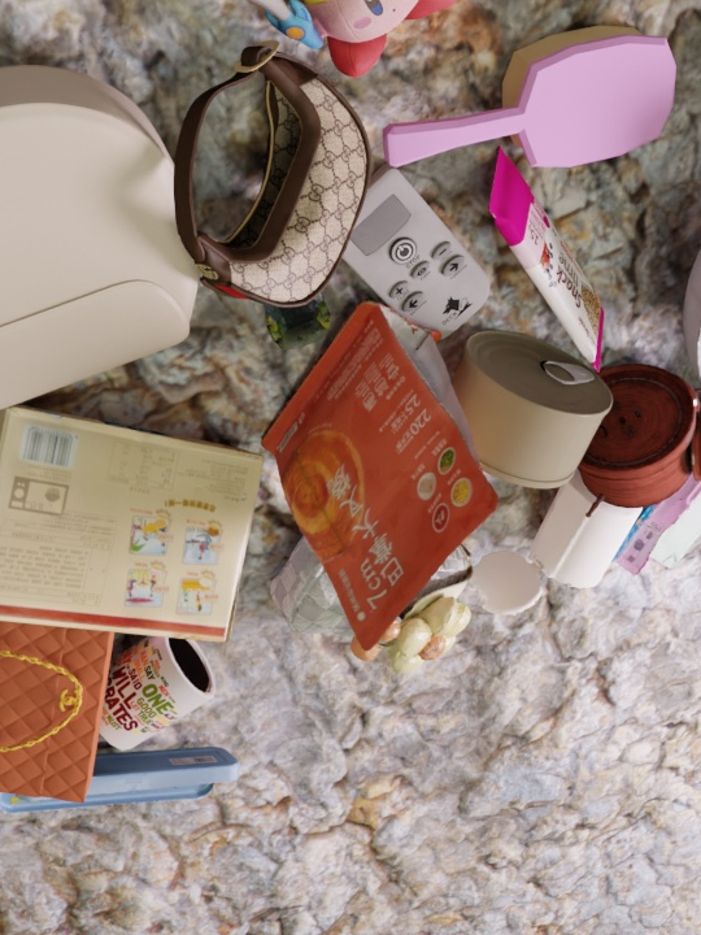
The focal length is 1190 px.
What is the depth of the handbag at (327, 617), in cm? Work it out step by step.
Opposite edges: (276, 605), (470, 613)
Actual span ≈ 17.1 cm
Span in pixels = √((470 - 276)² + (613 - 605)²) = 194 px
Depth = focal length × actual span / span in pixels = 1190 × 17.1 / 194 = 104.9 cm
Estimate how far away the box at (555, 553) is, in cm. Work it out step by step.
Opposite edges: (490, 612), (611, 504)
Actual span ≈ 15.1 cm
Span in pixels = √((611 - 490)² + (612 - 504)²) = 162 px
Depth = focal length × actual span / span in pixels = 1190 × 15.1 / 162 = 110.9 cm
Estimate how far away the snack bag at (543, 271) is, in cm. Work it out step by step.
Opposite edges: (493, 176), (603, 351)
Actual span ≈ 16.4 cm
Span in pixels = √((603 - 493)² + (351 - 176)²) = 207 px
Depth = focal length × actual span / span in pixels = 1190 × 16.4 / 207 = 94.3 cm
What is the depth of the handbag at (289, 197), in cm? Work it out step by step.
Opposite edges: (273, 48), (273, 307)
Actual span ≈ 17.1 cm
Span in pixels = 307 - 48 = 259 px
Depth = focal length × actual span / span in pixels = 1190 × 17.1 / 259 = 78.6 cm
